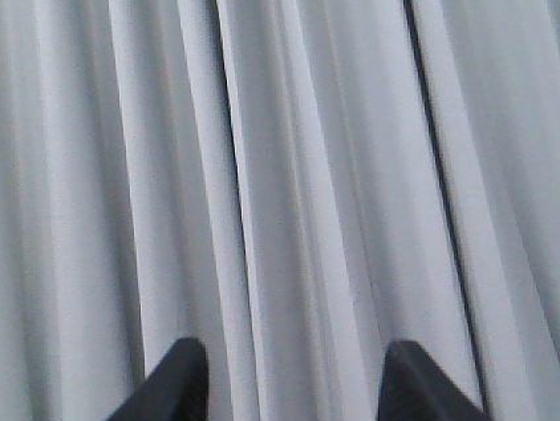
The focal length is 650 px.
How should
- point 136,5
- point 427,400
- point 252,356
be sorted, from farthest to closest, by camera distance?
point 136,5 → point 252,356 → point 427,400

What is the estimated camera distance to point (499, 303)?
71.8 centimetres

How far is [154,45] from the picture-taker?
0.808m

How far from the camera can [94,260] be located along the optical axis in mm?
761

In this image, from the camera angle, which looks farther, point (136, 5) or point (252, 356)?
point (136, 5)

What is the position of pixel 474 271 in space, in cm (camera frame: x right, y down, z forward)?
(22.0, 6.9, 73.7)

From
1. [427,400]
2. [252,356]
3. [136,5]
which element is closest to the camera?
[427,400]

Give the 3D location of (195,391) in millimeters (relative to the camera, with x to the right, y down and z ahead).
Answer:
(-13, 28, 103)

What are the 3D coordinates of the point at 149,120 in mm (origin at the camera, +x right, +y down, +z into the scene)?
(-155, -107, 781)

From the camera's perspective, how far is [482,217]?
0.727 meters

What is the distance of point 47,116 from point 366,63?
1.278 ft

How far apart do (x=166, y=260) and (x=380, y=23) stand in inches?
15.09

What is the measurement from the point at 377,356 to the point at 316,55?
1.166 ft

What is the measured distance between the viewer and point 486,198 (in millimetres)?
722

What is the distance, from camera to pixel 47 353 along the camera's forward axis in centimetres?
77.0

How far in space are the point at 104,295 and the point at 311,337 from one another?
24.4cm

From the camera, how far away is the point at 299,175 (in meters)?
0.780

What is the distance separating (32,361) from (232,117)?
0.371m

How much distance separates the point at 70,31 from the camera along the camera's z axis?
795 mm

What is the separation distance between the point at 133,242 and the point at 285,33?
310mm

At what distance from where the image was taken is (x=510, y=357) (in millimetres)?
712

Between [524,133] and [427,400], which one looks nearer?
[427,400]

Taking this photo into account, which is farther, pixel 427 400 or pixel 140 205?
pixel 140 205
